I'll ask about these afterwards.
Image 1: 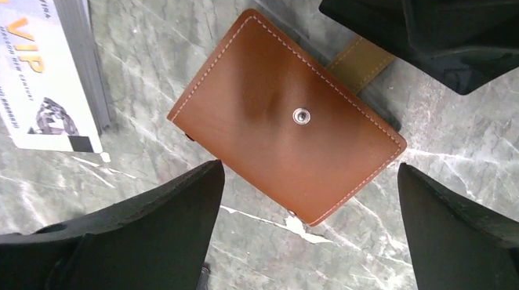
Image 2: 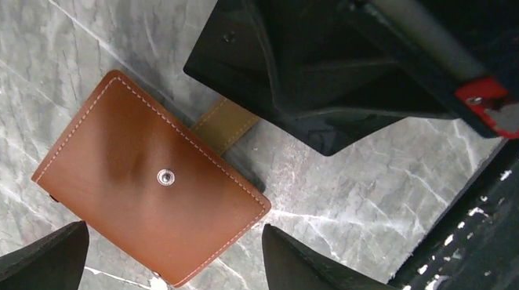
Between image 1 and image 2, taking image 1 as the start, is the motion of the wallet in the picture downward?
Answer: yes
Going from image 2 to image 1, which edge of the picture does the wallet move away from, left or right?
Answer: left
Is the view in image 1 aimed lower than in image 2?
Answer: yes
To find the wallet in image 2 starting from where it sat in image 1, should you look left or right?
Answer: left
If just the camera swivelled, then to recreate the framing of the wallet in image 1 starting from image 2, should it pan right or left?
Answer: left
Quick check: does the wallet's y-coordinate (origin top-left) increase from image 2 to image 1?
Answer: no
